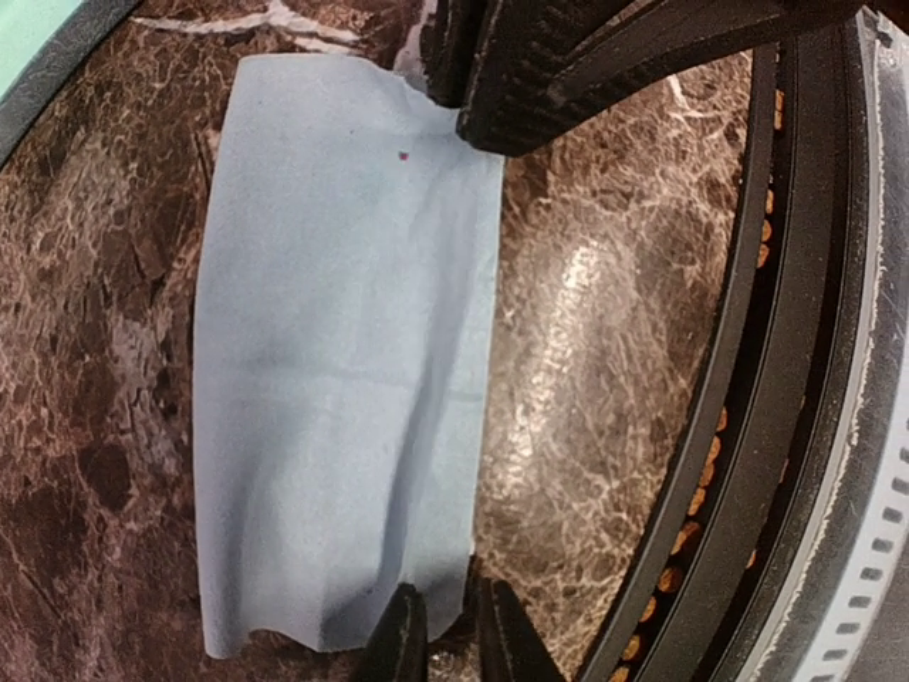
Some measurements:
Would a 50 mm advance of the TCP along its approach vector fall short of the light blue cloth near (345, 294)? True or false?
False
What lateral correction lines the TCP up with the light blue cloth (mm)? Answer in a sentence.
The left/right displacement of the light blue cloth relative to the tool tip is 23 mm to the left.
Up or down relative to the camera picture to get the arm pointing at the light blue cloth? Answer in a sentence.
In the wrist camera image, pointing straight at the light blue cloth requires the gripper to move up.
